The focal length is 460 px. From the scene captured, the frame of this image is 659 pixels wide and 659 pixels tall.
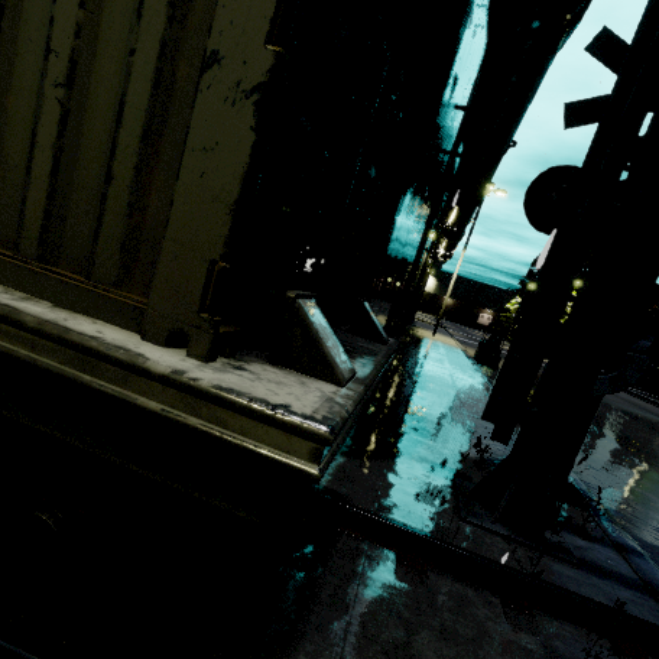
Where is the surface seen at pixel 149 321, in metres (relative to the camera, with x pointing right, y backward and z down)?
(-0.53, -1.33, -0.02)

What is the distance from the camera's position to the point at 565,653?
2834 millimetres

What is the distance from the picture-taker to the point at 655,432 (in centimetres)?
1848

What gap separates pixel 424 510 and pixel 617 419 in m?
18.2

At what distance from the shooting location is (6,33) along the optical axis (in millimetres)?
1453

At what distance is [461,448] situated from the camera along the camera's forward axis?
676 cm

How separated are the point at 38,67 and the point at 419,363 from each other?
14.3m

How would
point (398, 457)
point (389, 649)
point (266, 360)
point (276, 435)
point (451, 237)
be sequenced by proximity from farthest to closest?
point (451, 237), point (398, 457), point (389, 649), point (266, 360), point (276, 435)

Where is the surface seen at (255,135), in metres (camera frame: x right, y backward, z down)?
(-0.20, -1.25, -0.50)

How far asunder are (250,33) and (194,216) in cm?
47

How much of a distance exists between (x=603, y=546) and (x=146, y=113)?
559cm

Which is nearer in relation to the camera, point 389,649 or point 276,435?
point 276,435

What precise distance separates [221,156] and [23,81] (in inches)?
29.8

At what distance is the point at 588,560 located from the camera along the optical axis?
14.2 feet

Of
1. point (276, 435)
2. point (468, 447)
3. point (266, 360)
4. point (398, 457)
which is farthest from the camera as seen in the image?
point (468, 447)

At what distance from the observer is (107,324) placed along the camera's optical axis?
4.60 ft

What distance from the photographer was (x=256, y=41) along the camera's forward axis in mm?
1235

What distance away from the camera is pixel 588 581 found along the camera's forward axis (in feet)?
12.8

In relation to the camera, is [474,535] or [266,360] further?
[474,535]

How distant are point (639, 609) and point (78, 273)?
4.72 metres

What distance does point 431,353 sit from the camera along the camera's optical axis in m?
19.6

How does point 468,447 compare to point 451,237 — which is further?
point 451,237

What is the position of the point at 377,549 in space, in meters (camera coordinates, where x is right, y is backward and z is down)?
(0.36, -3.34, 1.67)
